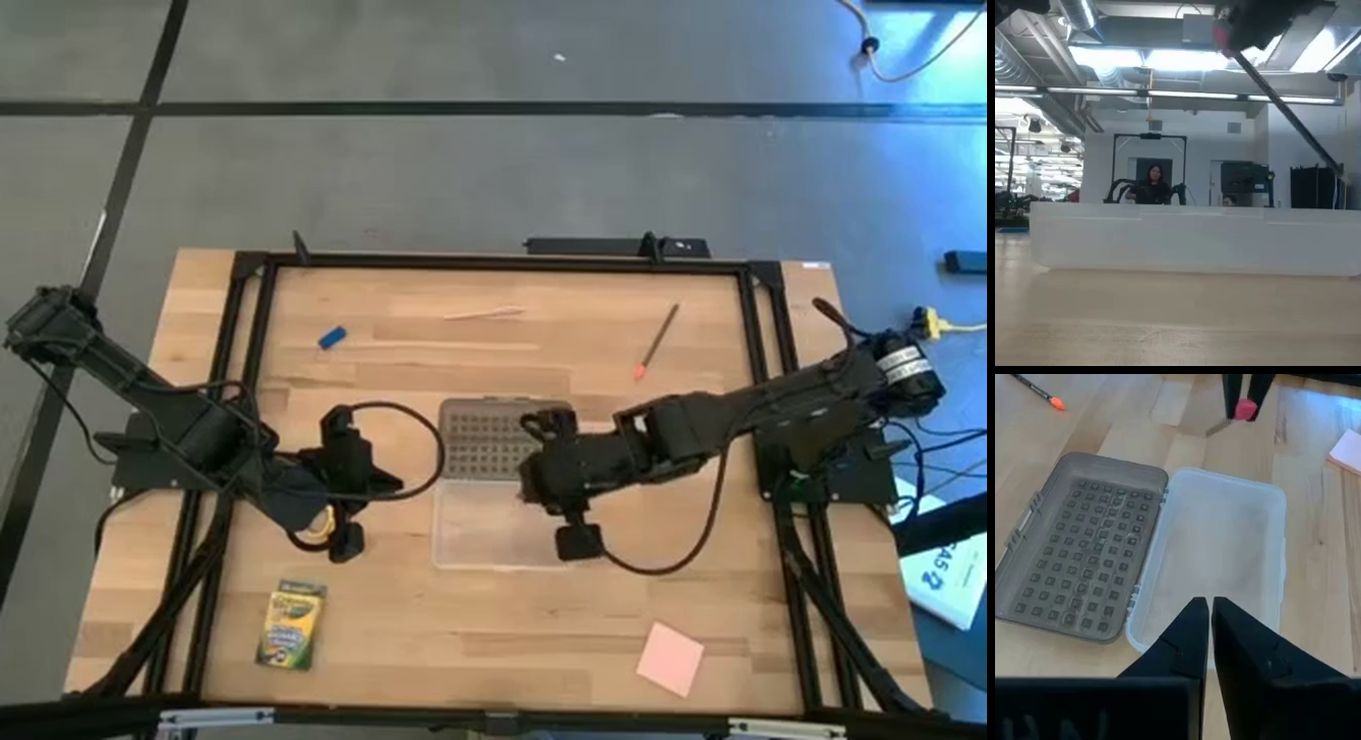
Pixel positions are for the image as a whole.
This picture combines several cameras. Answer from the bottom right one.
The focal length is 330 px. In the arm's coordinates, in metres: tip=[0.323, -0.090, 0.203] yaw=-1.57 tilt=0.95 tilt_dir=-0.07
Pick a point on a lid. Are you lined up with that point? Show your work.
Lid: at (1081, 549)
Where the gripper would land if lowered straight down: (1164, 720)
Gap right in the image ~ -0.094 m
Gap up in the image ~ 0.165 m
Image right, in the arm's axes = (cos(yaw), sin(yaw)) = (cos(-1.57), sin(-1.57)) = (0.001, -1.000)
Image up, in the arm's axes = (-sin(yaw), cos(yaw)) = (1.000, 0.001)
Move = gap right * image right + gap up * image up = -0.094 * (0.001, -1.000) + 0.165 * (1.000, 0.001) = (0.165, 0.094) m
New position = tip + move = (0.323, -0.090) + (0.165, 0.094) = (0.488, 0.004) m
Distance to move = sqrt(0.165**2 + 0.094**2) = 0.190 m
Lined up (within 0.02 m)? 0.190 >= 0.02, so no
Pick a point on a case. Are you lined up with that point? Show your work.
Case: at (1216, 549)
Where the gripper would land if lowered straight down: (1164, 720)
Gap right in the image ~ 0.055 m
Gap up in the image ~ 0.178 m
Image right, in the arm's axes = (cos(yaw), sin(yaw)) = (cos(-1.57), sin(-1.57)) = (0.001, -1.000)
Image up, in the arm's axes = (-sin(yaw), cos(yaw)) = (1.000, 0.001)
Move = gap right * image right + gap up * image up = 0.055 * (0.001, -1.000) + 0.178 * (1.000, 0.001) = (0.178, -0.055) m
New position = tip + move = (0.323, -0.090) + (0.178, -0.055) = (0.501, -0.145) m
Distance to move = sqrt(0.178**2 + (-0.055)**2) = 0.186 m
Lined up (within 0.02 m)? 0.186 >= 0.02, so no
